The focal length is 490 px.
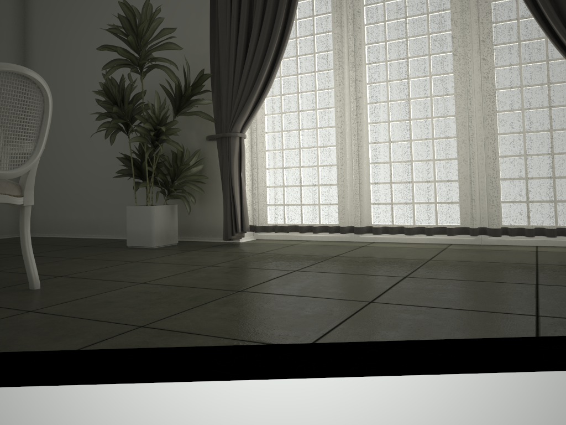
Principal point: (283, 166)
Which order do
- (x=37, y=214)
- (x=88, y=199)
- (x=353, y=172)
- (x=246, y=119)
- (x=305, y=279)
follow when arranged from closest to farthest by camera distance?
(x=305, y=279)
(x=353, y=172)
(x=246, y=119)
(x=88, y=199)
(x=37, y=214)

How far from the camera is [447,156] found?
3.47m

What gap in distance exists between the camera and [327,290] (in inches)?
86.0

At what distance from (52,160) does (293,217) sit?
10.3 feet

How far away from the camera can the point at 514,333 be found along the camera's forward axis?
1.47 metres

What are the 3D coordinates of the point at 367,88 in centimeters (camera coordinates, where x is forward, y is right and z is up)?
(386, 67, 62)

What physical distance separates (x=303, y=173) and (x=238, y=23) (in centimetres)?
141

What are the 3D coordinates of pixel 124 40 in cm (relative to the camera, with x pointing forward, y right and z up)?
(400, -130, 103)

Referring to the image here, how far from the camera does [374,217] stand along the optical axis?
3700 mm

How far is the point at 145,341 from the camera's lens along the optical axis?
1.50 meters

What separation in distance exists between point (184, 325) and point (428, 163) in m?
2.39

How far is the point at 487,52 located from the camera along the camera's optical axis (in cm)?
339

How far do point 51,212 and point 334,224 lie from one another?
3.47 meters

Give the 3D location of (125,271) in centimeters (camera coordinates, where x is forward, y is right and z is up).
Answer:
(286, -92, -62)

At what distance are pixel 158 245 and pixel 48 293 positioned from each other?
1.83 metres

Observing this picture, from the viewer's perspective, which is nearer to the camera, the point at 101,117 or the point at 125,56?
the point at 125,56

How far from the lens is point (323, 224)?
4.00 m

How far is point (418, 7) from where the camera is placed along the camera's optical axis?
12.1 feet

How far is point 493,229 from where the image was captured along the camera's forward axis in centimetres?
332

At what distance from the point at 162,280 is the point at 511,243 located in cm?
252

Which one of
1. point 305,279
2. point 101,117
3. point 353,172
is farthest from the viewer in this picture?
point 101,117

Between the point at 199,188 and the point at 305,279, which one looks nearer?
the point at 305,279
